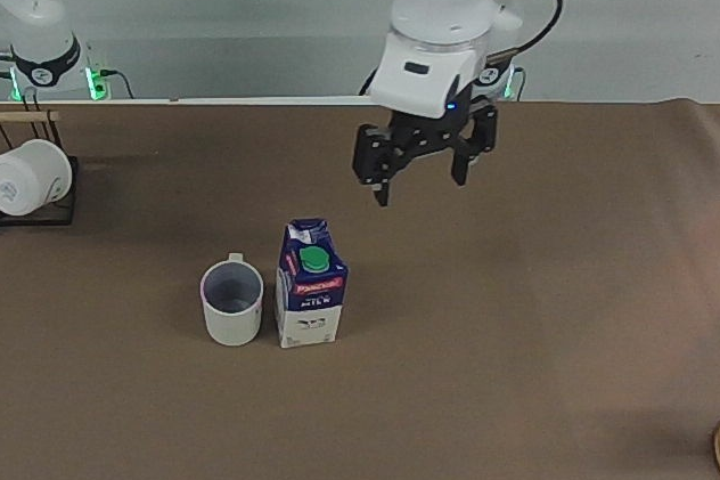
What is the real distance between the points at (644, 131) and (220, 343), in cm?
83.6
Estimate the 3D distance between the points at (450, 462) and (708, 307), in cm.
47.1
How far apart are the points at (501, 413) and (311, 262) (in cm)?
34.0
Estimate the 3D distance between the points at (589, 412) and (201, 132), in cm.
73.6
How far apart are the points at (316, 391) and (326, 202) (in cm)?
32.3
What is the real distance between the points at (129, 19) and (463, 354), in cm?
130.2
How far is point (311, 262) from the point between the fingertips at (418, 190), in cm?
14.9
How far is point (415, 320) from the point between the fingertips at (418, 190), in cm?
28.2
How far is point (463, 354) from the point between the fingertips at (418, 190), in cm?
30.6
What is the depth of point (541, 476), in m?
0.870
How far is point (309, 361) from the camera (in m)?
0.958
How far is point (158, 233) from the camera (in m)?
1.080
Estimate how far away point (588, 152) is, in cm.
118.7
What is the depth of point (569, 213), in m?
1.109
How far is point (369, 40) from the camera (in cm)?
193.0
